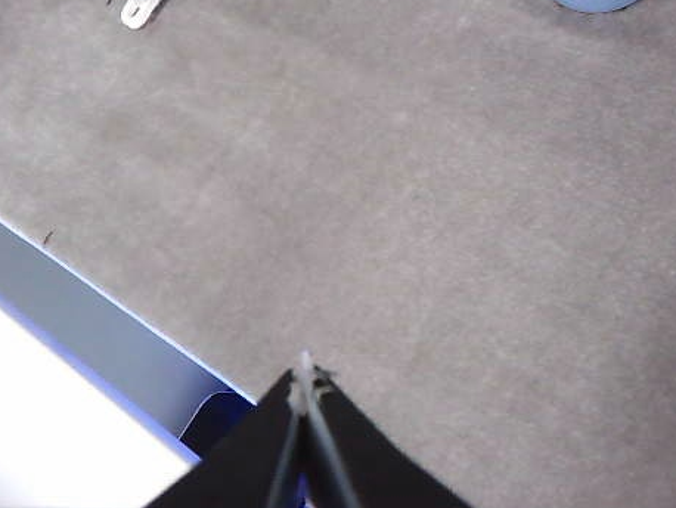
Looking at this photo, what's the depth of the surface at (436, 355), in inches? 12.2 inches
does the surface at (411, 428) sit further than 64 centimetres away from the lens no
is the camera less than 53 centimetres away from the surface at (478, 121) yes
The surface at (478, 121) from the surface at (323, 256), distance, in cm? 10.1 centimetres
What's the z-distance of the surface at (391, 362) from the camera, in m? 0.313 metres
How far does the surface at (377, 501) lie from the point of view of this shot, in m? 0.083 metres
